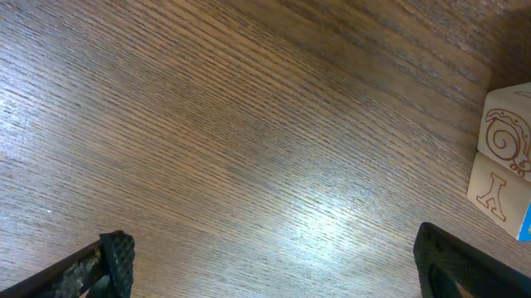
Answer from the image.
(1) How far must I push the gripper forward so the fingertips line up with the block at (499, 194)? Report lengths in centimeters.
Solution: 2.8 centimeters from the fingertips.
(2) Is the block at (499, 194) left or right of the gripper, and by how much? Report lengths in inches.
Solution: 4.2 inches to the right to line up with the block at (499, 194).
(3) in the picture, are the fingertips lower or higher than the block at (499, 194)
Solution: The fingertips are lower in the picture.
